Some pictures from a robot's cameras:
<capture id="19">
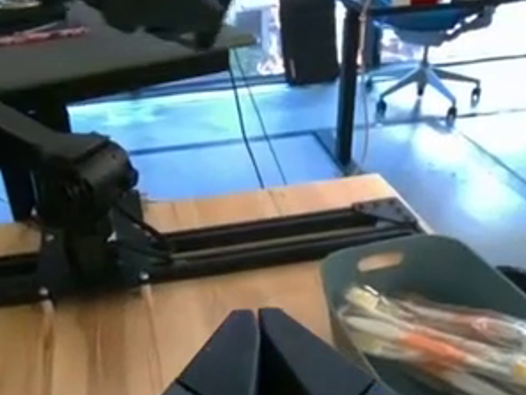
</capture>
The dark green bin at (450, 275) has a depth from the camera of 56 centimeters.
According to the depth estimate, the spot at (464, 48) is 393 centimeters from the camera.
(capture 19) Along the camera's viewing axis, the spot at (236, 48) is 106 centimeters out.
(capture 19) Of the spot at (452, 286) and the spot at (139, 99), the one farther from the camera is the spot at (139, 99).
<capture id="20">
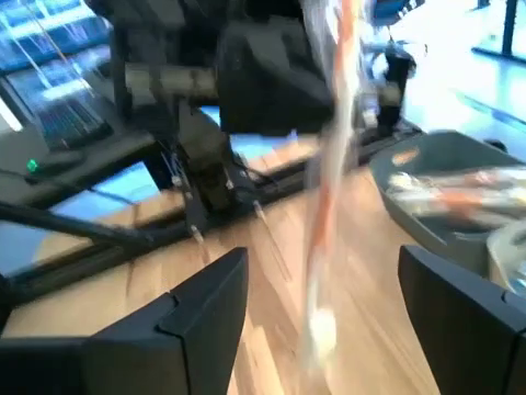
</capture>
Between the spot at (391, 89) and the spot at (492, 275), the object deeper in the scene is the spot at (492, 275).
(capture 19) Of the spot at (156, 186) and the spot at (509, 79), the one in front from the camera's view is the spot at (156, 186).
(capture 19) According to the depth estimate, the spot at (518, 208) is 247 centimeters from the camera.
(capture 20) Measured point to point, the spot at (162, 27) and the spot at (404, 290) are 18 centimeters apart.
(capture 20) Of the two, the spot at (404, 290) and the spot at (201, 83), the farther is the spot at (201, 83).
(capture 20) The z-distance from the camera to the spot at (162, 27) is 19 centimeters.
